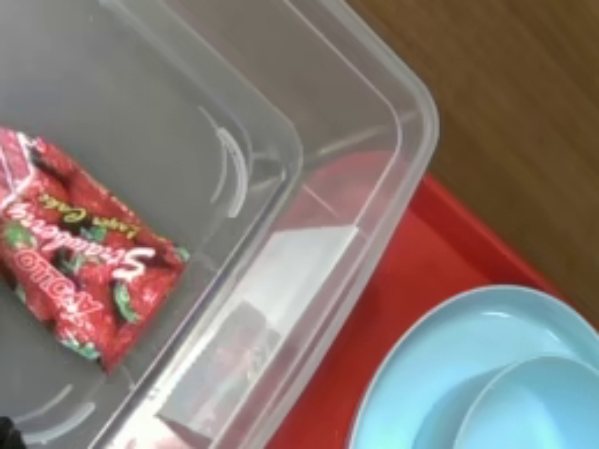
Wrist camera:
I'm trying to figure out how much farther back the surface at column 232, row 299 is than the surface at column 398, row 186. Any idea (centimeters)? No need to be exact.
6 centimetres.
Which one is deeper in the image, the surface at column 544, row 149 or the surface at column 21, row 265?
The surface at column 544, row 149.
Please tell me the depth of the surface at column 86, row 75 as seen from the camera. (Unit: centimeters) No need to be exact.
31 centimetres.
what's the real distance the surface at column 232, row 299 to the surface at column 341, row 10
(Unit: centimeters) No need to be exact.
12 centimetres.
